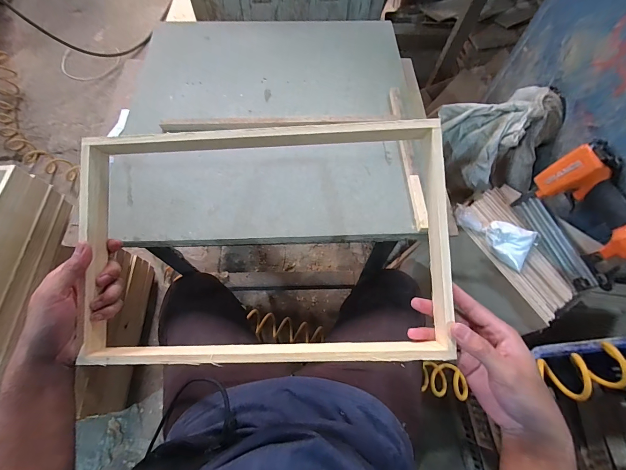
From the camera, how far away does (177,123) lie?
0.580 meters

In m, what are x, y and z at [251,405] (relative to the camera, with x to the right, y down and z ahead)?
(-0.086, 0.238, 0.414)

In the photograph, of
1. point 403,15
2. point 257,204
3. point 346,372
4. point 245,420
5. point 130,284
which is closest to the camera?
point 245,420

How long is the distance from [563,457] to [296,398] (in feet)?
0.958

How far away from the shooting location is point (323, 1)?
47.67 inches

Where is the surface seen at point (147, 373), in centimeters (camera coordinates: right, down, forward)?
(-45.2, 37.8, 80.8)

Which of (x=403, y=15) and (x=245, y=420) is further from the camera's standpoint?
(x=403, y=15)

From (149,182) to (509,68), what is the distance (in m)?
0.874

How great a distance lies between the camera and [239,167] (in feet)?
1.828

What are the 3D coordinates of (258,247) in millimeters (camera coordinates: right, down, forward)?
(-186, 42, 1005)

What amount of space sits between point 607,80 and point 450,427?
2.724 feet

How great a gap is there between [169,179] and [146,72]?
30.1 cm

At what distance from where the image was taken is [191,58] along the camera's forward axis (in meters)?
0.677

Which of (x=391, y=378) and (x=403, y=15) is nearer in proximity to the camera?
(x=391, y=378)

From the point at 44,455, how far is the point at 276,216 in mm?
389

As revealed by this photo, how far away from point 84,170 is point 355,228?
380mm

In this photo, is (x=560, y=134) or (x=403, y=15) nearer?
(x=560, y=134)

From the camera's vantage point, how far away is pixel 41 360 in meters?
0.282

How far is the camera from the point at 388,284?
611 millimetres

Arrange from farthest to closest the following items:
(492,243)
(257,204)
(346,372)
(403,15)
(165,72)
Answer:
(403,15)
(165,72)
(492,243)
(257,204)
(346,372)

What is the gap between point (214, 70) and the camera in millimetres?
671

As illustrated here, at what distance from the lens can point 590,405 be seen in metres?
0.705

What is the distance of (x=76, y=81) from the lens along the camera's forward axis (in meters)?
1.223
